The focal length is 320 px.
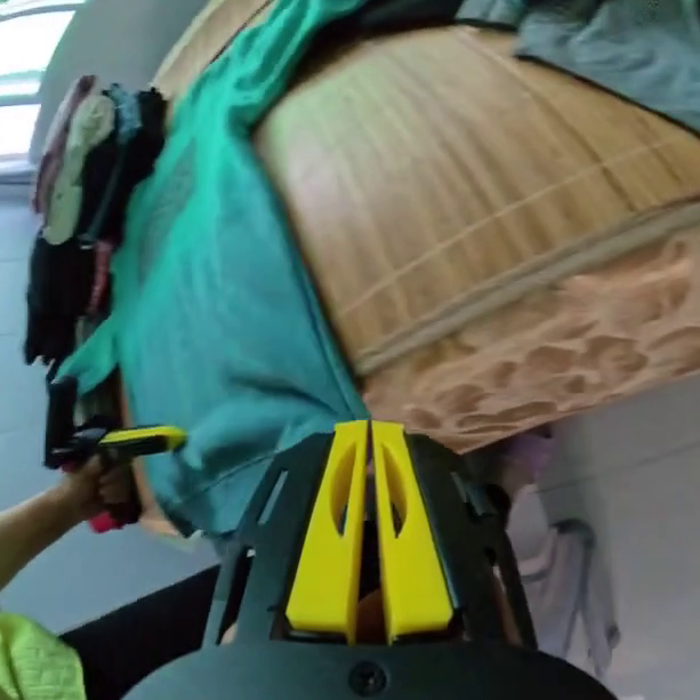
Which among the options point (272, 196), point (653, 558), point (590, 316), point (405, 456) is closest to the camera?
point (405, 456)

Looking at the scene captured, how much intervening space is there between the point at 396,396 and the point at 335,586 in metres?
0.145

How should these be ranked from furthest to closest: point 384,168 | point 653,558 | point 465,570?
1. point 653,558
2. point 384,168
3. point 465,570

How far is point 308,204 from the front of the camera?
23.5 cm

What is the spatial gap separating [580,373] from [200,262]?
373mm

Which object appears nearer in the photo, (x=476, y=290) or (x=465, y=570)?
(x=465, y=570)

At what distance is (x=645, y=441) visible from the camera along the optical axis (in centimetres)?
43.9

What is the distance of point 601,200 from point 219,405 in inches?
13.21

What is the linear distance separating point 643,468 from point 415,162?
679mm

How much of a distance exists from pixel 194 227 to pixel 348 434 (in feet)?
1.225

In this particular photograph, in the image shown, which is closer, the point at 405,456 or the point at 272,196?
the point at 405,456

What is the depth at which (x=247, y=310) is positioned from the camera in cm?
27.3

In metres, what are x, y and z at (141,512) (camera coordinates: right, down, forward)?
(-0.558, 0.376, 0.657)

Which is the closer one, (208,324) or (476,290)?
(476,290)

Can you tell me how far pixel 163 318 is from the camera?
0.427 meters

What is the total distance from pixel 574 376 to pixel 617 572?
68.1 cm

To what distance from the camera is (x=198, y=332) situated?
0.341m

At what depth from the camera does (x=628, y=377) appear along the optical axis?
15.4 cm

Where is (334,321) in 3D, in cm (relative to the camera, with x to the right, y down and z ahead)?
(-1.0, -1.9, 20.9)

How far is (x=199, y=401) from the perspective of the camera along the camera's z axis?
338 mm

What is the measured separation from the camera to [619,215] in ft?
0.345

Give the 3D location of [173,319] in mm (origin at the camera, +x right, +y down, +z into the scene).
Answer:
(-235, -51, 401)

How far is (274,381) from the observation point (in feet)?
0.824
